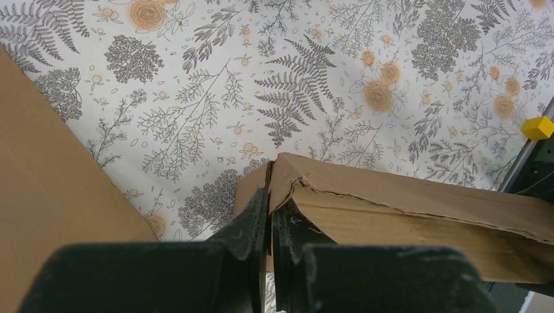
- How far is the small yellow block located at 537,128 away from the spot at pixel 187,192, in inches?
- ~20.1 inches
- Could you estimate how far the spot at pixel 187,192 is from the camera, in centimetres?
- Roughly 32.3 centimetres.
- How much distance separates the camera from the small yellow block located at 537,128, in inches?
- The depth is 16.4 inches.
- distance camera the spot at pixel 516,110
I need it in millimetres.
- Looks like 441 millimetres.
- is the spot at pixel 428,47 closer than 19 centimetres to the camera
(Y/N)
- N
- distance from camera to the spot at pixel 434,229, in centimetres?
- I'd say 18.8 centimetres.
